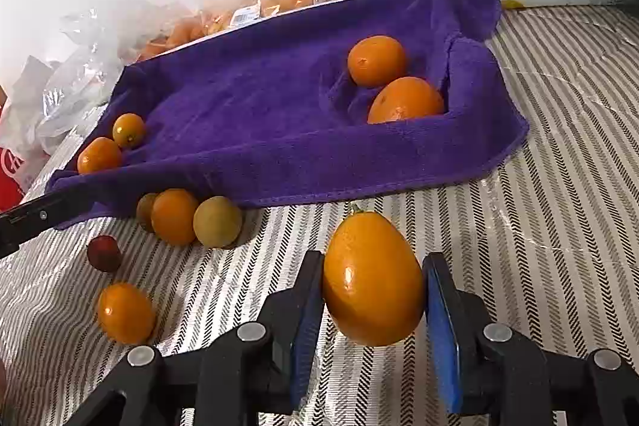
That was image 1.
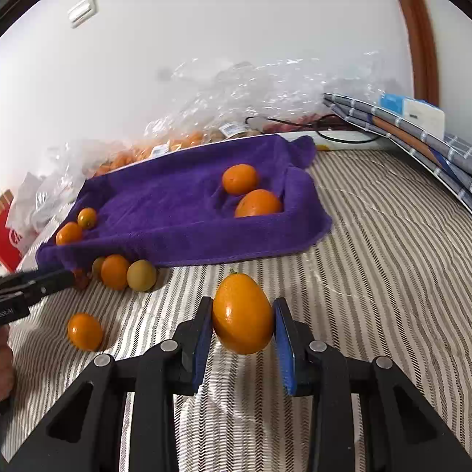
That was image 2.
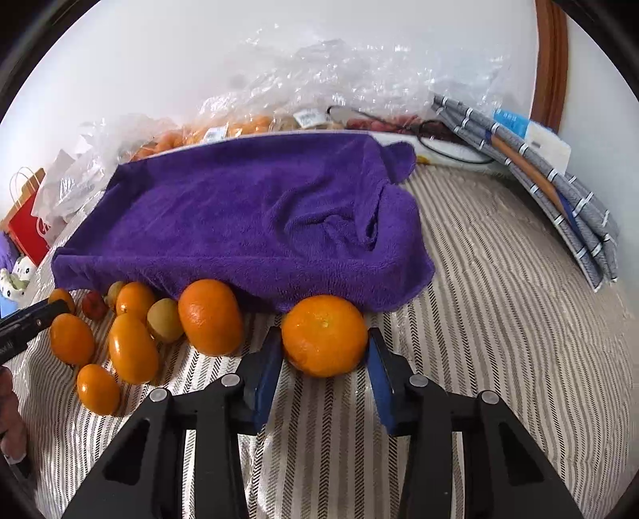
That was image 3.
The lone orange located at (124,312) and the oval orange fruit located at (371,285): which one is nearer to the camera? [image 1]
the oval orange fruit
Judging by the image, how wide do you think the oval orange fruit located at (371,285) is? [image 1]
1.2 in
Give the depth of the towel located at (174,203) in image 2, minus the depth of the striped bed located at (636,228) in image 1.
5.5 in
